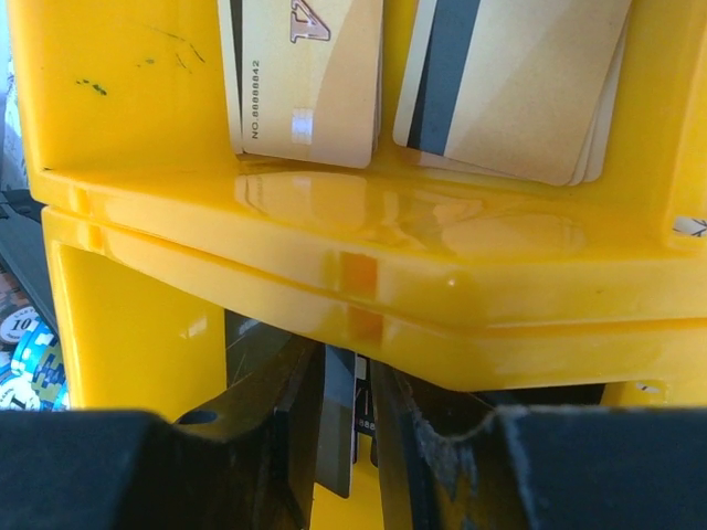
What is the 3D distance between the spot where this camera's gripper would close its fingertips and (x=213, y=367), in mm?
67

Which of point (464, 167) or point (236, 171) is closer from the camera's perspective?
point (464, 167)

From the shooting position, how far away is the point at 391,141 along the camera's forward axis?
147mm

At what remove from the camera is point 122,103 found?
0.15 meters

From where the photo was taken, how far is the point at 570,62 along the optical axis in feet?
0.36

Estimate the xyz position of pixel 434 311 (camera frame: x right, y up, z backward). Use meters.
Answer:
(0.013, -0.008, -0.079)

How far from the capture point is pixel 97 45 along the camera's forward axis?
0.14 m

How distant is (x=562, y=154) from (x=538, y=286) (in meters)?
0.06

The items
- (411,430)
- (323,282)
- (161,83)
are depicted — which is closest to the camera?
(411,430)

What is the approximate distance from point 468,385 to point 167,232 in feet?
0.24

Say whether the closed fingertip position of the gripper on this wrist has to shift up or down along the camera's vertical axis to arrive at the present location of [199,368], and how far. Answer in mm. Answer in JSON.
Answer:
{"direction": "down", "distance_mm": 19}

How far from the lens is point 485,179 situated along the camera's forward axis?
0.13m

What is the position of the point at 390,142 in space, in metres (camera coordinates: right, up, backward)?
(0.011, 0.037, -0.147)

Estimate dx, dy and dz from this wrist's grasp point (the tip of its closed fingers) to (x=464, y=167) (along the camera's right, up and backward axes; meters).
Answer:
(0.033, 0.047, 0.015)

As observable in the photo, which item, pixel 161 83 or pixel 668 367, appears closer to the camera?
pixel 668 367

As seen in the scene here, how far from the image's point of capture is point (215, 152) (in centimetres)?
17.3

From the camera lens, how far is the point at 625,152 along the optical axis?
102mm

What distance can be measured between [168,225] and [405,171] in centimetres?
7.2

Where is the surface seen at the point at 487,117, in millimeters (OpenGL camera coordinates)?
(35, 38, -124)

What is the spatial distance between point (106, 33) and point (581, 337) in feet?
0.50

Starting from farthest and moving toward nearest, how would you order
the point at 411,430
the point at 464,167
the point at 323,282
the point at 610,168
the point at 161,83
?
1. the point at 161,83
2. the point at 464,167
3. the point at 610,168
4. the point at 323,282
5. the point at 411,430

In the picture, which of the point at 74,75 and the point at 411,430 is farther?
the point at 74,75

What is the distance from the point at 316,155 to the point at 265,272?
6.6 centimetres

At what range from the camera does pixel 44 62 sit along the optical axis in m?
0.13

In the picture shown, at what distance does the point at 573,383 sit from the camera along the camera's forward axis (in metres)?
0.08

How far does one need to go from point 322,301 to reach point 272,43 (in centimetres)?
9.7

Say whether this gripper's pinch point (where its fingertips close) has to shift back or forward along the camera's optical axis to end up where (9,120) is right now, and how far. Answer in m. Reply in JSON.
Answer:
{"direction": "forward", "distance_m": 0.182}
